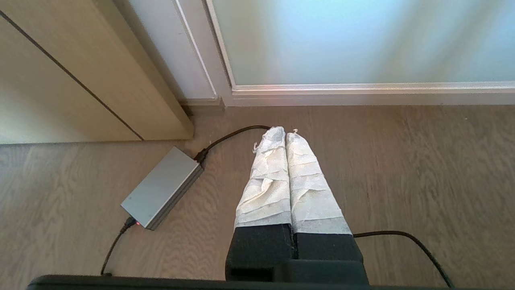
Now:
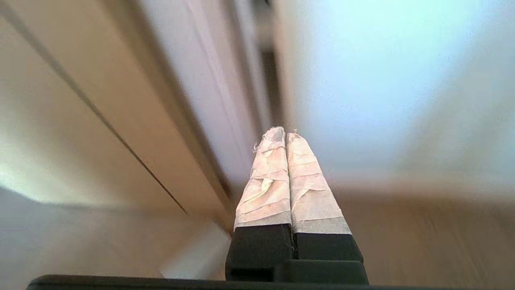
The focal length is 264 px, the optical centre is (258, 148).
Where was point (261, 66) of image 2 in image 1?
out of view
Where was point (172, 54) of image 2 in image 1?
out of view
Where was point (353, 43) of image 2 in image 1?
out of view
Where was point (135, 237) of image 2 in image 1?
[88, 172]
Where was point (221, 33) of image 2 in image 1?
out of view
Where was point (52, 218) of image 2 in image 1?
out of view
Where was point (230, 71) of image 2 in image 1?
out of view
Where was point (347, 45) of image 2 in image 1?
out of view
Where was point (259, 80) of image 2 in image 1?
out of view
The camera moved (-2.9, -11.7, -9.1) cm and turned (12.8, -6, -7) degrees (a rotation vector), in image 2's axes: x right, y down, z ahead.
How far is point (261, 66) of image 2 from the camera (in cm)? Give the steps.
In image 1: out of view, so can't triangulate
Estimated depth ≈ 55.1 cm
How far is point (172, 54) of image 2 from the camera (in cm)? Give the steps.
In image 1: out of view, so can't triangulate
Estimated depth ≈ 51.1 cm
